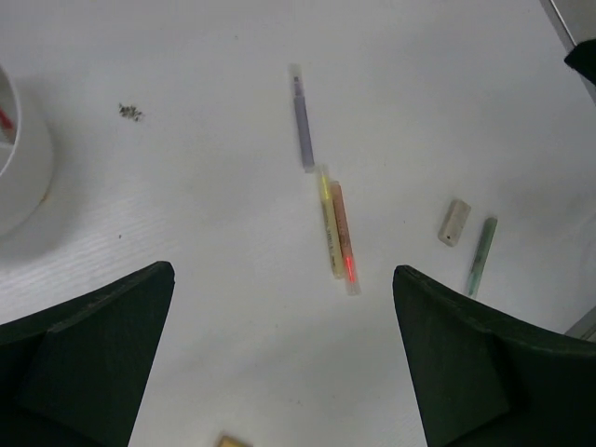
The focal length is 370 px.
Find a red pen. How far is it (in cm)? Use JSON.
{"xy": [350, 275], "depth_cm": 37.1}
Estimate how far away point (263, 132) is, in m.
0.37
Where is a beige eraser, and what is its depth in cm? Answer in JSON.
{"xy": [458, 213], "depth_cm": 42.2}
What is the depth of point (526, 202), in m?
0.47
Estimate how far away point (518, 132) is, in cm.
48.2
